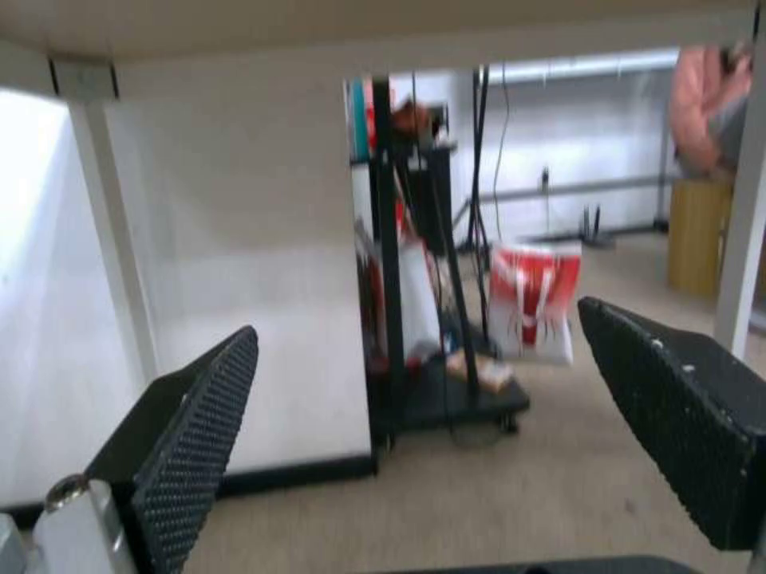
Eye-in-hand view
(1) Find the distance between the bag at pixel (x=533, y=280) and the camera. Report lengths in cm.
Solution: Roughly 130.0 centimetres
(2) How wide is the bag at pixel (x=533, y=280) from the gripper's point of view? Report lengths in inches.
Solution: Roughly 10.1 inches
